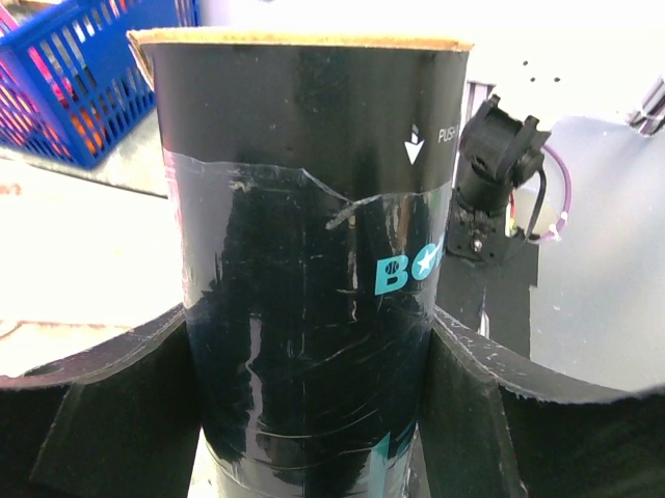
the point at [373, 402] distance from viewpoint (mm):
93
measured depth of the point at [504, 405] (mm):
66
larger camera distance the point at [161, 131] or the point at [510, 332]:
point at [510, 332]
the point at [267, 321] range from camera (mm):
80
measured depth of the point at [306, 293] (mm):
76
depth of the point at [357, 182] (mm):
68
